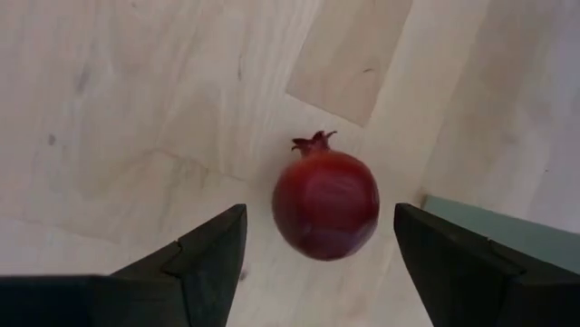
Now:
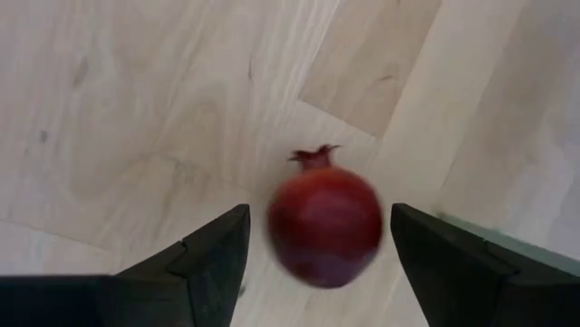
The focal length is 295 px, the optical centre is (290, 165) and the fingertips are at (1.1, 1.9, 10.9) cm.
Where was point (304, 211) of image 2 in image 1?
[305, 191]
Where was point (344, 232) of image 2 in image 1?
[344, 209]
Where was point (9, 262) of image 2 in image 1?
[25, 257]
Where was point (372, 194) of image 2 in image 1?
[367, 173]
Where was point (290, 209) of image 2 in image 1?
[292, 190]
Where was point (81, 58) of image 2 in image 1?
[83, 66]
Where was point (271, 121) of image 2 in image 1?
[262, 115]
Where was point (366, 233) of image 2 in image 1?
[364, 209]
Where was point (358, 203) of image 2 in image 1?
[355, 181]
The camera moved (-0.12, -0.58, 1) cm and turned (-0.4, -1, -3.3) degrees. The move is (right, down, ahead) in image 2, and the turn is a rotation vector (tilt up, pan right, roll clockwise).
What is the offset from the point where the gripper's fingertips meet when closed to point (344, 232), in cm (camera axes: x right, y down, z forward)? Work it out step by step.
In image 1: (344, 209)
Lens distortion: small
With the camera's turn undone = (344, 209) rotated by (0.4, 1, 3.3) degrees = (347, 210)
Shift in y = 210 - 232 = -22 px
Pixels from centre = 210 - 165 = 45 px
Depth = (focal length * move down - pixels from centre * move ahead) / shift = (295 * (-0.58) - 45 * 1) / (-22) = (-171.1 - 45) / (-22) = -216.1 / (-22) = 9.8 cm
Right of the camera = (x - centre x) * depth / focal length = (344 - 290) * 9.8 / 295 = 1.8 cm
Down from the camera = (y - centre y) * depth / focal length = (232 - 165) * 9.8 / 295 = 2.2 cm
Offset = (right, down, depth) - fingertips = (1.8, 2.2, 9.8) - (1.1, 1.9, 10.9) = (0.7, 0.3, -1.1) cm
Is that point where the fingertips would close? yes
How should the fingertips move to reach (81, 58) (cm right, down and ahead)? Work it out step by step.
In image 1: (83, 66)
Lens distortion: small
With the camera's turn undone = (83, 66) rotated by (0.4, 1, 3.3) degrees = (96, 53)
Shift in x = 96 - 81 = 15 px
Pixels from centre = 96 - 290 = -194 px
Depth = (focal length * move right - pixels from centre * move ahead) / shift = (295 * (-0.12) - (-194) * 1) / 15 = (-35.4 - (-194)) / 15 = 158.6 / 15 = 10.6 cm
Right of the camera ≈ -7.7 cm
Down from the camera ≈ -3.9 cm
Offset = (right, down, depth) - fingertips = (-7.7, -3.9, 10.6) - (1.1, 1.9, 10.9) = (-8.8, -5.8, -0.3) cm
Is that point where the fingertips would close? no
